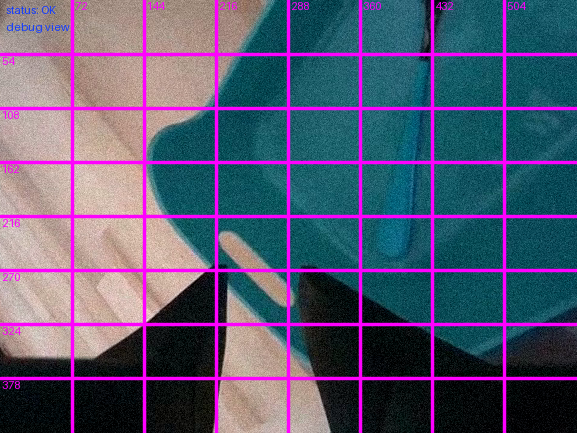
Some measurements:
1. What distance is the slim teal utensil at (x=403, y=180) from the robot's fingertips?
~12.3 centimetres.
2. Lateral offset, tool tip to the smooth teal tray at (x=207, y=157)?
Left: 2.4 centimetres.
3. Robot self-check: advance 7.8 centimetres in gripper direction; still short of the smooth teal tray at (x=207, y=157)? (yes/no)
Yes.
